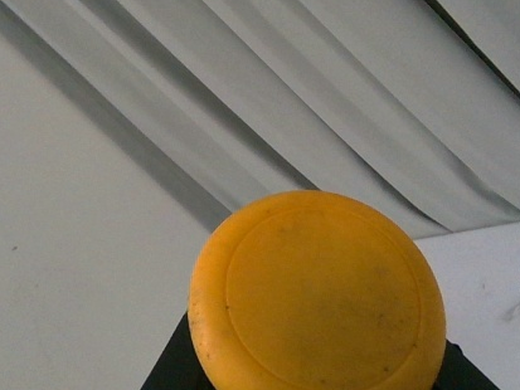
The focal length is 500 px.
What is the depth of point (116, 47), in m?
0.731
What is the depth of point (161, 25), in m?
0.630
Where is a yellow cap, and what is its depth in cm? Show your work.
Location: (316, 308)
Endpoints: (189, 317), (443, 317)
Apparent span = 443 − 189 = 254 px
Real span ≈ 3.6 cm
Distance from the camera = focal length × real span ÷ apparent span = 500 × 3.6 ÷ 254 = 7.1 cm
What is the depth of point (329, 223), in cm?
7.4
